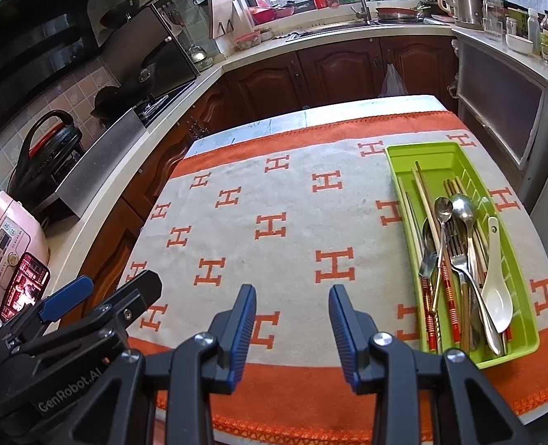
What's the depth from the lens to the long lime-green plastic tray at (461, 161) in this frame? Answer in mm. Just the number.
273
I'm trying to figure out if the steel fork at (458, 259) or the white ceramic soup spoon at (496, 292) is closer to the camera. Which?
white ceramic soup spoon
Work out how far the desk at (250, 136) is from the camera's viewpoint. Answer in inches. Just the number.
22.8
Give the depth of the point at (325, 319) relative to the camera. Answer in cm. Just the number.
24.6
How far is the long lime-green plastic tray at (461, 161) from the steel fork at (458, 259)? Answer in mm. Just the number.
152
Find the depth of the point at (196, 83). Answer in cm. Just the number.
87.8
